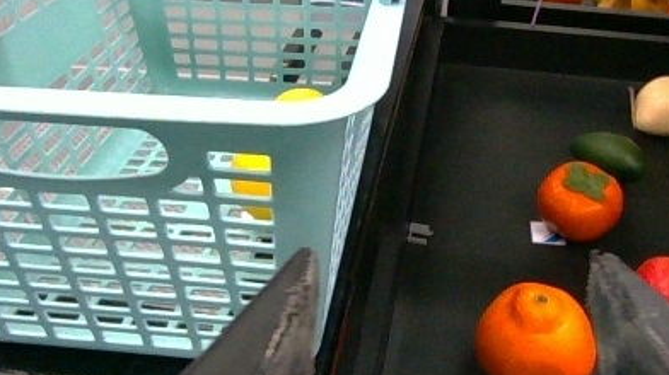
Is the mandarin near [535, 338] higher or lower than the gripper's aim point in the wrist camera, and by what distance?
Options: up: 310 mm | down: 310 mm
down: 310 mm
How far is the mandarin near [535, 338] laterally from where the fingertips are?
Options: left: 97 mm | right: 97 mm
right: 97 mm
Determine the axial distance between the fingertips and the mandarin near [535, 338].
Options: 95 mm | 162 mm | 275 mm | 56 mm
275 mm
